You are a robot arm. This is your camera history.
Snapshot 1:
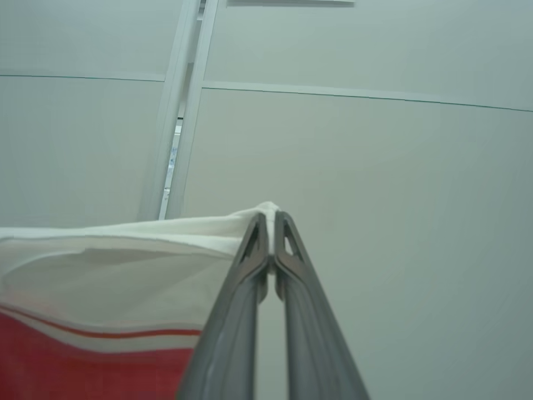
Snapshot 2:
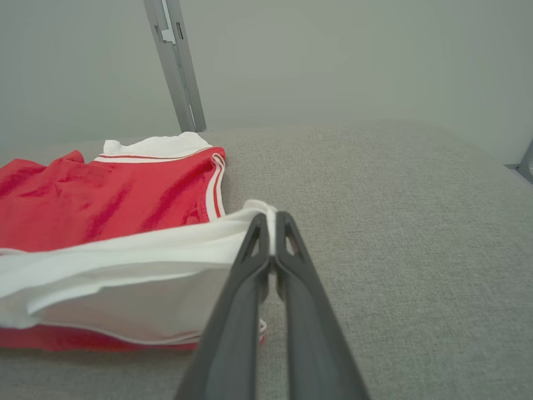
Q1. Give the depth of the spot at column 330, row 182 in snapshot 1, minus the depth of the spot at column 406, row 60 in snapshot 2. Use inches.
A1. -3.5

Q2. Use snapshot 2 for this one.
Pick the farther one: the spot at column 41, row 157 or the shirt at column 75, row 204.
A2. spot at column 41, row 157

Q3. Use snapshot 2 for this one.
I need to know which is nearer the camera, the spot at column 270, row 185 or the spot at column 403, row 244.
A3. spot at column 403, row 244

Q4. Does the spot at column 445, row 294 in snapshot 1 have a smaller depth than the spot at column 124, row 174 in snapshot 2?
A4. No.

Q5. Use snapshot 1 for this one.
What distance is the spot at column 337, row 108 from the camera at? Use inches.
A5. 22.9

